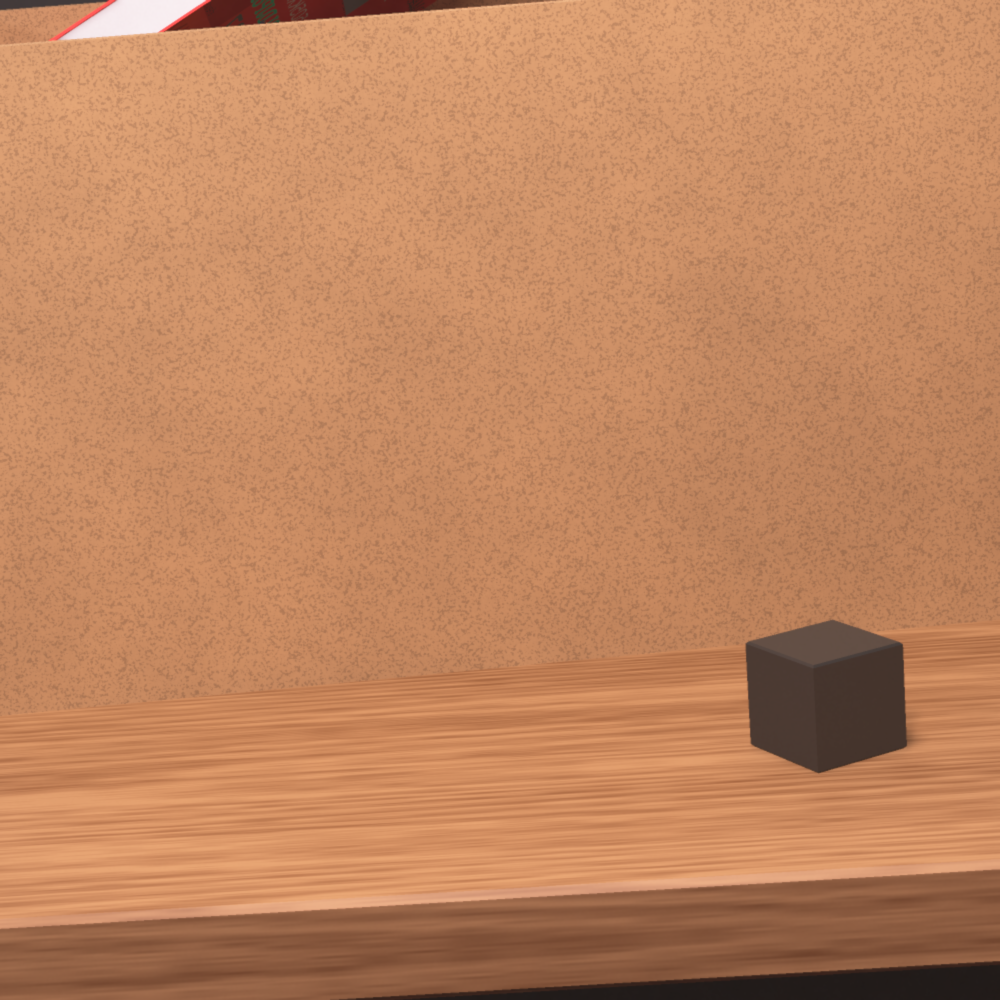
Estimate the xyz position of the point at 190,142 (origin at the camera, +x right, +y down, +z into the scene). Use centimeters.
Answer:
(-9.9, -11.5, 82.0)

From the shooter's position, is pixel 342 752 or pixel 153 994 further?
pixel 342 752

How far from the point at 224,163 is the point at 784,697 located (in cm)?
24.9

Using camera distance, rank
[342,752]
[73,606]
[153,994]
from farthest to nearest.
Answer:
[73,606], [342,752], [153,994]

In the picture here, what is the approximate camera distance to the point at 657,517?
863 millimetres

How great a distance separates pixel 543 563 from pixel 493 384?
0.06 m

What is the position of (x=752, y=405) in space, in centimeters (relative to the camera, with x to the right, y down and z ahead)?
(8.4, -3.2, 85.6)

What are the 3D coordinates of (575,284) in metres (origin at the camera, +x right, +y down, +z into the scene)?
(0.025, -0.071, 0.842)

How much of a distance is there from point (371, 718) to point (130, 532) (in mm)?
103

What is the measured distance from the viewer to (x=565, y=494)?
85.8 cm

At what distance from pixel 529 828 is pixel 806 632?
0.363ft

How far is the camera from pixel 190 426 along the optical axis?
84.2 centimetres

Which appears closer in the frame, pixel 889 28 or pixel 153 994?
pixel 153 994

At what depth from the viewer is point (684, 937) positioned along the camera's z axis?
681 millimetres

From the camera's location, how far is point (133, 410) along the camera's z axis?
839mm

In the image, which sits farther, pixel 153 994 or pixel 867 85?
pixel 867 85

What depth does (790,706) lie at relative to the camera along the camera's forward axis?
0.75 meters

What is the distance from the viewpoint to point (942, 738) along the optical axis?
0.77 metres

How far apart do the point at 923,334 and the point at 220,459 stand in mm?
238

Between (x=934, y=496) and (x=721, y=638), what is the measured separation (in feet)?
0.28

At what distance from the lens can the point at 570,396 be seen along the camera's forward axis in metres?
0.85

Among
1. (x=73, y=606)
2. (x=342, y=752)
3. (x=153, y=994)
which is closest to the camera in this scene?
(x=153, y=994)

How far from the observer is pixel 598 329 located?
84.6 centimetres
